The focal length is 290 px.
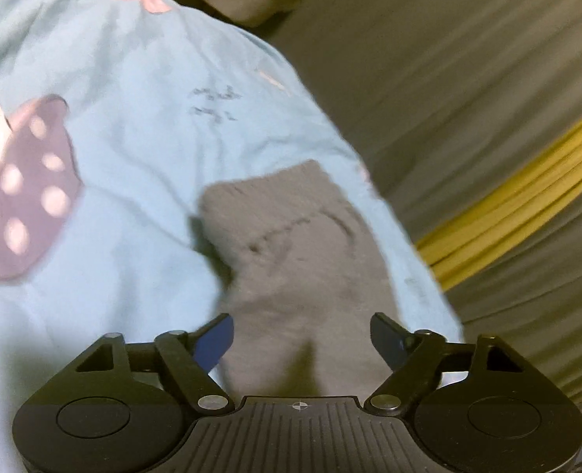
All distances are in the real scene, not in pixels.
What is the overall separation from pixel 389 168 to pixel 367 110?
0.890 ft

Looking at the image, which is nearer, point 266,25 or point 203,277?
point 203,277

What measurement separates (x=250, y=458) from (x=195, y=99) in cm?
31.0

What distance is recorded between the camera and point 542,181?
0.78 m

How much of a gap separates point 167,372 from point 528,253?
1299mm

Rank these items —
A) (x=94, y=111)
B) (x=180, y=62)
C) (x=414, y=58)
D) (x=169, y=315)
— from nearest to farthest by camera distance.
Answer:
(x=169, y=315) → (x=94, y=111) → (x=180, y=62) → (x=414, y=58)

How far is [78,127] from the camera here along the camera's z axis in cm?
15.6

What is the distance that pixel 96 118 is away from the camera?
0.564 ft

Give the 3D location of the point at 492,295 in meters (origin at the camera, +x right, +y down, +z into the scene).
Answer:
(0.864, 0.250, 1.003)

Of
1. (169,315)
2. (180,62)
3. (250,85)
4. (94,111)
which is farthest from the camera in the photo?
(250,85)

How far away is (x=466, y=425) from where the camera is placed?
4.4cm

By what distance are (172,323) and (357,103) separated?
121.8 centimetres

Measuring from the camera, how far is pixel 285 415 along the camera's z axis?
0.06m

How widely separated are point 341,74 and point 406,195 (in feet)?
2.00

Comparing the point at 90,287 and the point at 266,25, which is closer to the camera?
the point at 90,287

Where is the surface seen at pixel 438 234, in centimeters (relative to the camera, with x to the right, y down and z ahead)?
(59.3, -1.0, 105.7)

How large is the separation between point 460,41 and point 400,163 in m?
0.61

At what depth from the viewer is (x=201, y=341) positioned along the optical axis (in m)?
0.10

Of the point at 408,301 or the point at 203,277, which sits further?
the point at 408,301

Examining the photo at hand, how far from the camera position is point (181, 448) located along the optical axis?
42mm

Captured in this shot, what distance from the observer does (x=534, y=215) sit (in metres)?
0.81

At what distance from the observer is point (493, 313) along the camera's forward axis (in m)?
1.01

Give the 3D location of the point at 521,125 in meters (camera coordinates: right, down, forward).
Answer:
(0.875, -0.434, 0.781)
